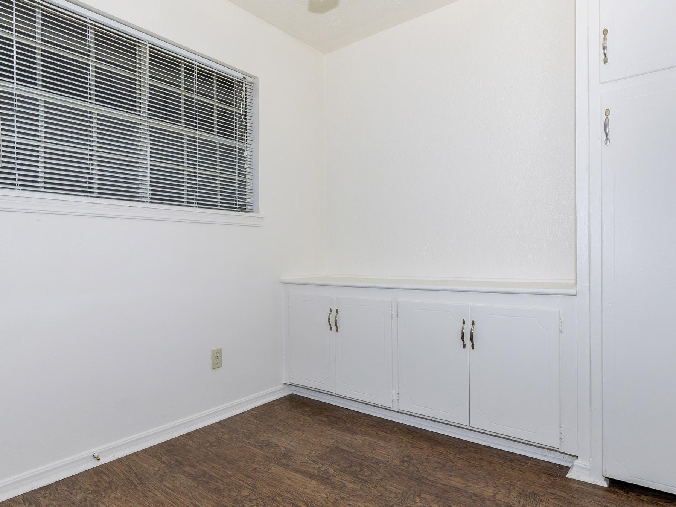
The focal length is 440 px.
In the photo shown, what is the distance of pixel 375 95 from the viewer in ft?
10.6

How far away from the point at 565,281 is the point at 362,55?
2.14 metres

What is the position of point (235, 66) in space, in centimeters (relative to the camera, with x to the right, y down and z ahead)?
(-65, -119, 283)

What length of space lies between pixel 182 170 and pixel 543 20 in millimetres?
2228

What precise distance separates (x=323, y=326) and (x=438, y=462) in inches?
43.9

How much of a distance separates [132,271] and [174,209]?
1.35 feet

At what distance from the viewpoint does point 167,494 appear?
1790 mm

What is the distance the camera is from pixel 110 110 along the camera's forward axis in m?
2.24

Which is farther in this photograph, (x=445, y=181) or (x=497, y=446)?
(x=445, y=181)

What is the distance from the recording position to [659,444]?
5.55 ft

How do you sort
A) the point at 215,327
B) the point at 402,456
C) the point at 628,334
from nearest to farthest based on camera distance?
the point at 628,334 < the point at 402,456 < the point at 215,327

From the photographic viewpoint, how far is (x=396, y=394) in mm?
2510

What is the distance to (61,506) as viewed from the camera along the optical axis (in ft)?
5.64

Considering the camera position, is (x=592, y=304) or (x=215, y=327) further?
(x=215, y=327)

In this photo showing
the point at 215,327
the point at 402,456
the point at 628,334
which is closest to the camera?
the point at 628,334

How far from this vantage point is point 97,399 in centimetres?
209

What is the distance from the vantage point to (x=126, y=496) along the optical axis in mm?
1783

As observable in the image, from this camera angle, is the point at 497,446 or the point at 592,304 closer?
the point at 592,304

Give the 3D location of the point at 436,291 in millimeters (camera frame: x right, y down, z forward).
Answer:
(535, 205, 2364)

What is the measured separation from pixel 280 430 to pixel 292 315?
2.66 feet

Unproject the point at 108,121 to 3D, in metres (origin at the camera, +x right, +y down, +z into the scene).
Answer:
(-1.16, -0.67, 2.24)

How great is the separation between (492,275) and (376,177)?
3.62 feet

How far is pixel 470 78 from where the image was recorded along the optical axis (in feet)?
9.10
